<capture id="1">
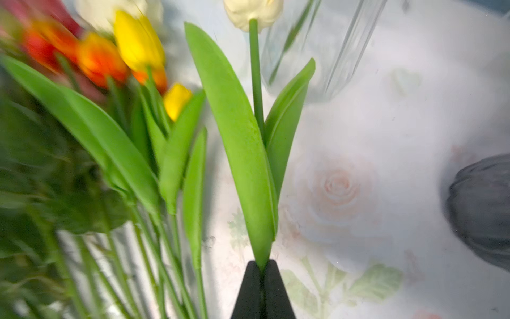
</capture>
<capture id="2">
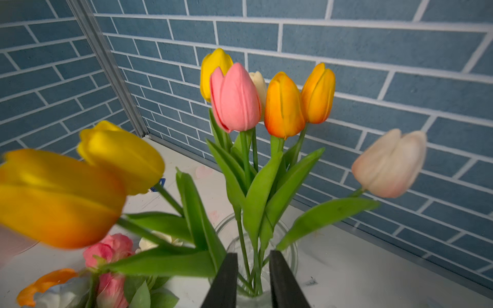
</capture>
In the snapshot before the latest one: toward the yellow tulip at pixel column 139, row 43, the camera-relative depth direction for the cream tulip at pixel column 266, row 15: farther
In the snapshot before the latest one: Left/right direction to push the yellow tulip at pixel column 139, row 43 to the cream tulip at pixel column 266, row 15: right.
